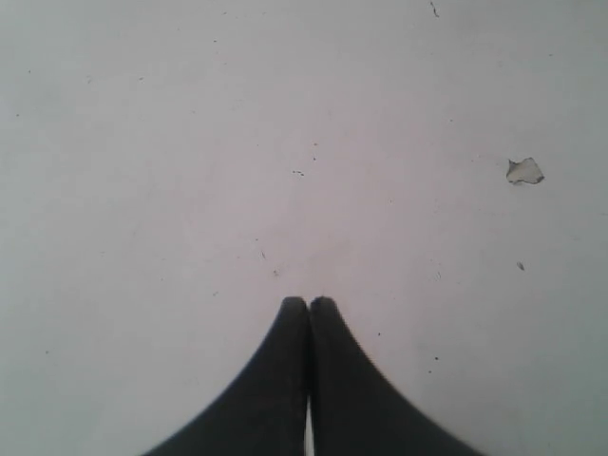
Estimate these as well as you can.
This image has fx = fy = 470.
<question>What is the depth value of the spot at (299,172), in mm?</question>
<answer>323mm</answer>
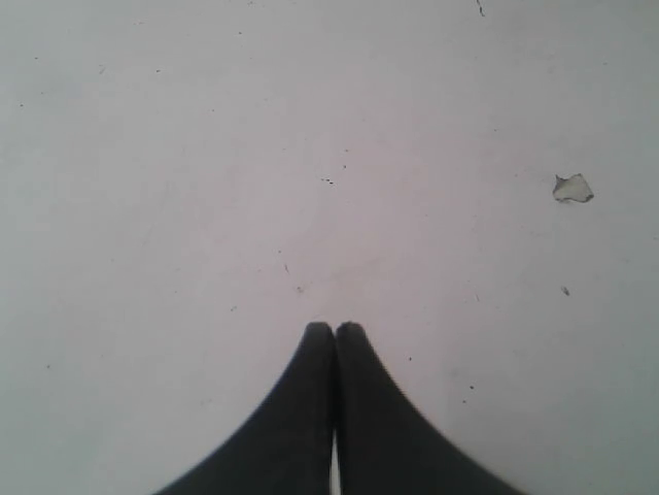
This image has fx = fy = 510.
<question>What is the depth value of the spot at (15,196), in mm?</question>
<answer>354mm</answer>
